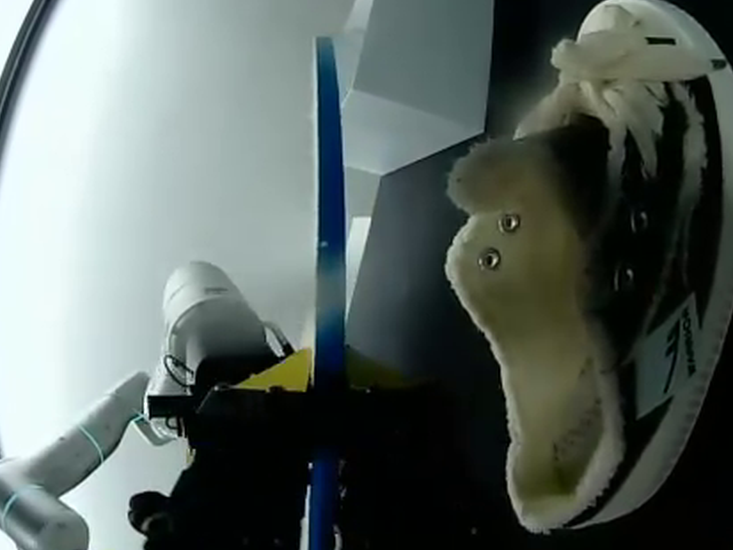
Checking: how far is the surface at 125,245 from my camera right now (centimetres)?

~140.2 cm

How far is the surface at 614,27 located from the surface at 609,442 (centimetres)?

~15.1 cm

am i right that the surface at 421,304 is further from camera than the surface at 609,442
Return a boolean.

true

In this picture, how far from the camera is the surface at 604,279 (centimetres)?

~8.6 cm

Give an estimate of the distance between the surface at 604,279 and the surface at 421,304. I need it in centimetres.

~34.4 cm

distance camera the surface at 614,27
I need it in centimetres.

~9.8 cm

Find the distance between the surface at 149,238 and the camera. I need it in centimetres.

~142.4 cm

